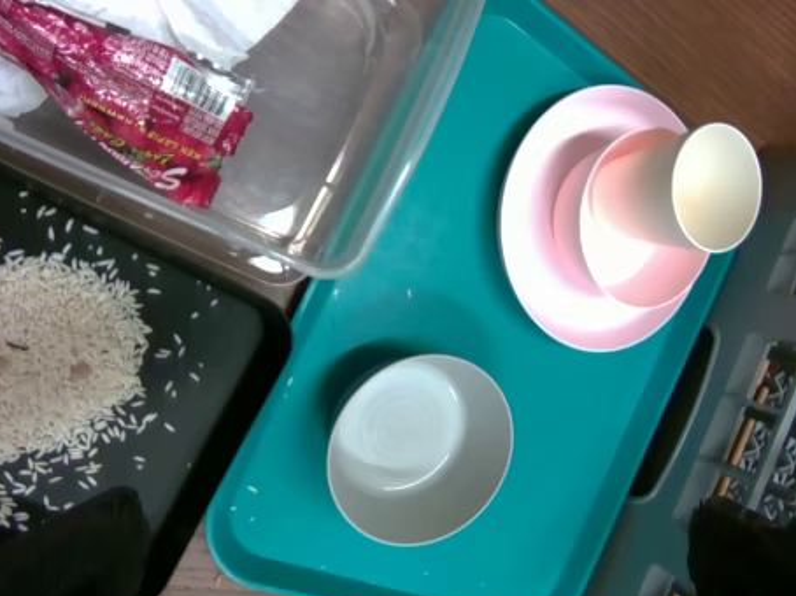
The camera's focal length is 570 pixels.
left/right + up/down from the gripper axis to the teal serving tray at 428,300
right by 0.5 cm, down by 8.5 cm
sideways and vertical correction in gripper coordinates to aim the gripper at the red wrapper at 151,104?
left by 12.2 cm, up by 4.6 cm
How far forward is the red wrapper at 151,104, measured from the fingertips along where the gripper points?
~20.2 cm
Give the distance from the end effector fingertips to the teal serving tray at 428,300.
~28.8 cm
